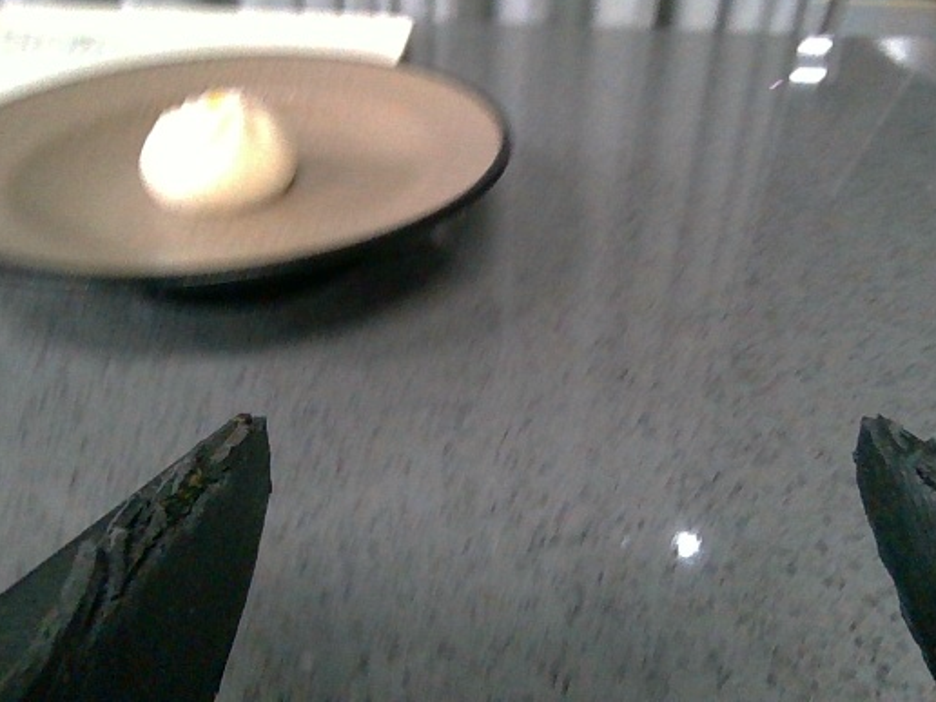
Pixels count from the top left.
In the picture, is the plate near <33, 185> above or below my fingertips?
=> above
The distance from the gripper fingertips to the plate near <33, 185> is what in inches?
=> 10.5 inches
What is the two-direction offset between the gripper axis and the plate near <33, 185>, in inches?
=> left: 7.4 inches, down: 1.6 inches
